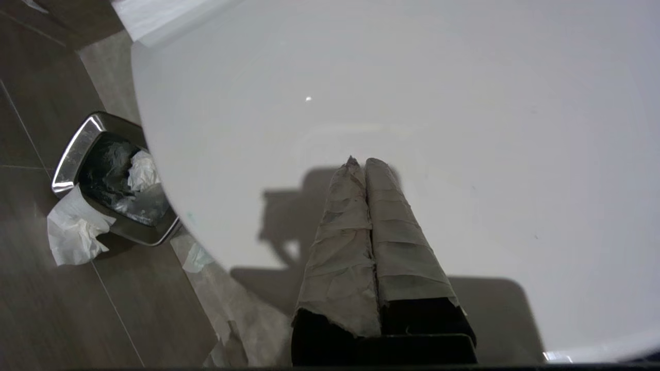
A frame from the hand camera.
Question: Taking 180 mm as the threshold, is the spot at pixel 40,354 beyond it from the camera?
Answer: yes

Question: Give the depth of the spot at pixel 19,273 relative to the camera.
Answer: 452 mm

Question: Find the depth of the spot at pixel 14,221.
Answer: 481 mm

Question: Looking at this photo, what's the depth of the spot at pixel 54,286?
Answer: 493 mm

